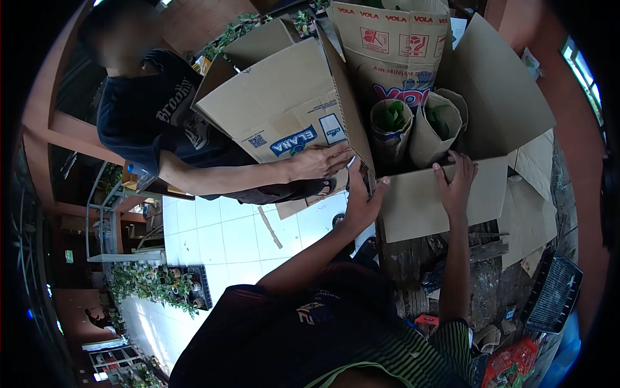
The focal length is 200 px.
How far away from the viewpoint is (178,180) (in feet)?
1.18

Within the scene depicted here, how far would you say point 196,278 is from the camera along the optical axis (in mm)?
1776

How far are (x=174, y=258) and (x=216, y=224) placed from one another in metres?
0.92

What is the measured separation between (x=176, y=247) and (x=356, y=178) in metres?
2.42

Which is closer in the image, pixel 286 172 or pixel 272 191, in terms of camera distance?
pixel 286 172

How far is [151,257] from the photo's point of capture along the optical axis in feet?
6.68

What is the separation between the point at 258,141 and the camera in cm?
39.8

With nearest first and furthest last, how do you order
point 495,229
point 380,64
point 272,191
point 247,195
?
point 380,64
point 495,229
point 247,195
point 272,191

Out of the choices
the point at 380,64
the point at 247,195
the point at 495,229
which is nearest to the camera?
the point at 380,64

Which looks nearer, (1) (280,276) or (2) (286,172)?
(1) (280,276)

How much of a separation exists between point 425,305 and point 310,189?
1.05 meters

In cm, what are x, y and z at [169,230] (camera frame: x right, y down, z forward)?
(-184.2, 36.8, 203.2)

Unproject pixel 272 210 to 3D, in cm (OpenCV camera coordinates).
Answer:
(-33.4, 7.4, 161.5)

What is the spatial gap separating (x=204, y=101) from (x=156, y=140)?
0.503 ft

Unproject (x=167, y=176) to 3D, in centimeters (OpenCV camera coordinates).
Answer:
(-32.3, -5.5, 35.0)

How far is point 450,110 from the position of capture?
311 millimetres

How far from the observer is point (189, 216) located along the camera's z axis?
1.93 meters

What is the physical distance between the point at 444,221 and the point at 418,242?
210mm

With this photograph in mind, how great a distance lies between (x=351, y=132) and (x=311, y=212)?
1130mm

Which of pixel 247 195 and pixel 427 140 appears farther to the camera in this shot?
pixel 247 195

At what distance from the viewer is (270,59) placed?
0.24m

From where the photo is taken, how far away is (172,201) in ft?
6.97

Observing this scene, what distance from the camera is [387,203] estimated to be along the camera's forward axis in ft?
1.49
